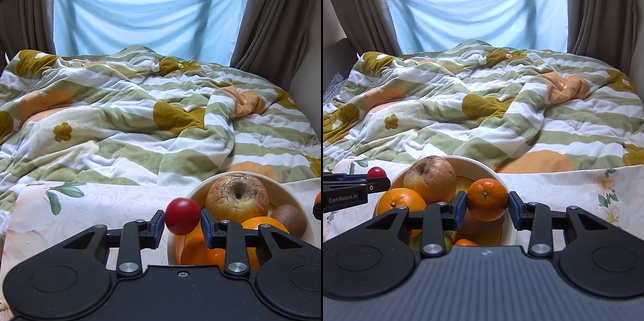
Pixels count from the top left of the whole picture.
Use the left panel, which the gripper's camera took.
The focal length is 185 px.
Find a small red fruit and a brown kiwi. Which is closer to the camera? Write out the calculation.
Small red fruit: pixel (182, 216), depth ≈ 13.9 cm
Brown kiwi: pixel (288, 218), depth ≈ 19.1 cm
Compare the depths: 13.9 < 19.1
Closer to the camera: small red fruit
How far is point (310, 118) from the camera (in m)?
0.897
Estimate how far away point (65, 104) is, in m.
0.561
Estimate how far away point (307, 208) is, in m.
0.259
